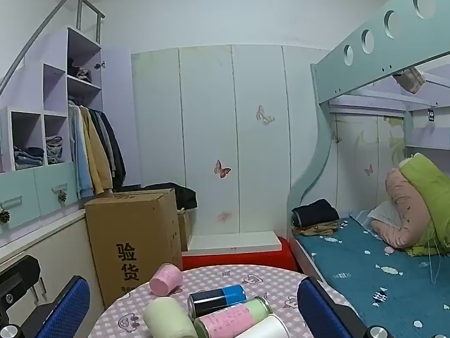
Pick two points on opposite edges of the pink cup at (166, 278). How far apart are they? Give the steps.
Real size ≈ 8.9 cm
Edge pixels: (153, 292), (178, 267)
Apparent size = √((178 - 153)² + (292 - 267)²) = 35 px
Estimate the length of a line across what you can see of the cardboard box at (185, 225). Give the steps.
Real size ≈ 26.8 cm
Edge pixels: (185, 210), (185, 251)
Apparent size = 251 - 210 = 41 px
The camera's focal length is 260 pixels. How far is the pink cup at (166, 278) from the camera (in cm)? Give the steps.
Depth = focal length × real size / apparent size = 260 × 8.9 / 35 = 66.1 cm
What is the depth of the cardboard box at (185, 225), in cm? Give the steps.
Depth = focal length × real size / apparent size = 260 × 26.8 / 41 = 170.0 cm
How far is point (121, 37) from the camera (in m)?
1.749
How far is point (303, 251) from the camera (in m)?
1.464
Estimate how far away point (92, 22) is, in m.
1.721
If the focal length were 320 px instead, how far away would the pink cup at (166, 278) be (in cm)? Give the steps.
Depth = focal length × real size / apparent size = 320 × 8.9 / 35 = 81.4 cm
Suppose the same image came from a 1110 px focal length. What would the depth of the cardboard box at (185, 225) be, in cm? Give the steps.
Depth = focal length × real size / apparent size = 1110 × 26.8 / 41 = 725.6 cm
